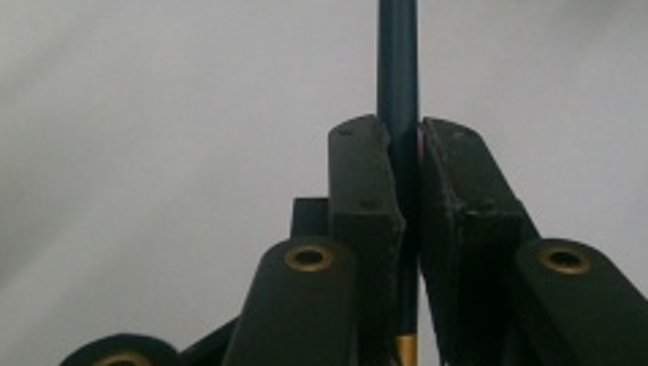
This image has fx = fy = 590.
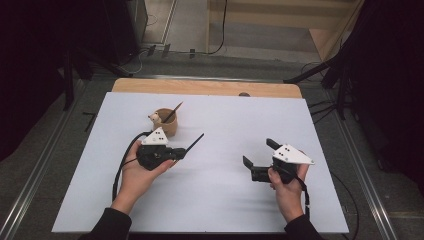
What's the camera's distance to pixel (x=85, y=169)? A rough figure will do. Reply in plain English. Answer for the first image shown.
Pixel (x=85, y=169) sits 19 cm from the camera.
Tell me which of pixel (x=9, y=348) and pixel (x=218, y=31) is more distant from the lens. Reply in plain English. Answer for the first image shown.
Comparing pixel (x=9, y=348) with pixel (x=218, y=31), the object at greater depth is pixel (x=218, y=31).
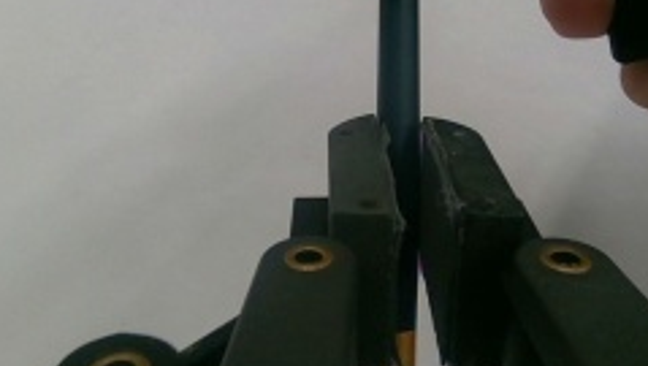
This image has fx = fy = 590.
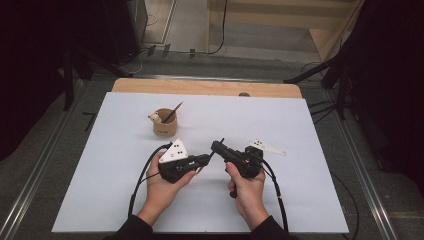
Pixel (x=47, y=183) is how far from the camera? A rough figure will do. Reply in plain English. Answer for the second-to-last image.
Pixel (x=47, y=183) lies at roughly 23 cm from the camera.
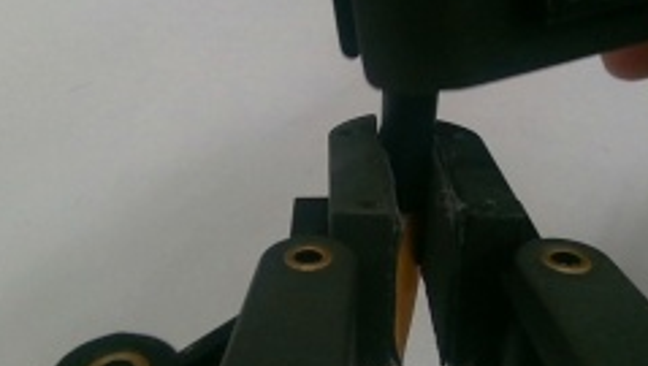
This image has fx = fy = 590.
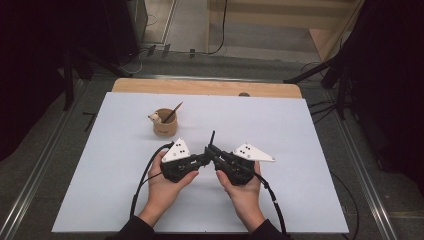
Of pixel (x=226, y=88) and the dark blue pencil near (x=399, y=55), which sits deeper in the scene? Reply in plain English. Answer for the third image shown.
Of the two, pixel (x=226, y=88) and the dark blue pencil near (x=399, y=55), the farther is pixel (x=226, y=88).
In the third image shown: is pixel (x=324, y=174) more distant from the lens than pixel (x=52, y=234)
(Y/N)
Y
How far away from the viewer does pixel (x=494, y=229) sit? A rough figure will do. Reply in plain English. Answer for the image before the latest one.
The camera depth at pixel (x=494, y=229) is 7 cm.
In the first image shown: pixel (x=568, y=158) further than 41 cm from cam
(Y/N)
N
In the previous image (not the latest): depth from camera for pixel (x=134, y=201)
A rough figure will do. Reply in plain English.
Pixel (x=134, y=201) lies at roughly 22 cm from the camera.
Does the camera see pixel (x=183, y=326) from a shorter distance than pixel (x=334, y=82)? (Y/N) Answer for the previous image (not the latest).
Y
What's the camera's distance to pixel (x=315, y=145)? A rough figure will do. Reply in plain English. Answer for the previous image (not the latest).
The camera is separated from pixel (x=315, y=145) by 26 cm.
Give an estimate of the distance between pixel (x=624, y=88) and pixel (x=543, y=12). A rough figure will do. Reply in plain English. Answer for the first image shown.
Pixel (x=624, y=88) and pixel (x=543, y=12) are 5 cm apart.
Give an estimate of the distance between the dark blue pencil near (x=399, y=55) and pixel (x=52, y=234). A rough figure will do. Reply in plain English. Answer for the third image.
Going straight from the dark blue pencil near (x=399, y=55) to pixel (x=52, y=234) covers 16 cm.
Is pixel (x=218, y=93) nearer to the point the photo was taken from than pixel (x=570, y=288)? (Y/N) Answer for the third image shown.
N
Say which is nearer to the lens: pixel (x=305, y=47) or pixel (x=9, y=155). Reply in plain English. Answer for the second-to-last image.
In the comparison between pixel (x=305, y=47) and pixel (x=9, y=155), the closer to the camera is pixel (x=9, y=155).
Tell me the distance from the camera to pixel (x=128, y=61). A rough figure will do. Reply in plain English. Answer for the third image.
The camera's distance to pixel (x=128, y=61) comes out to 28 cm.
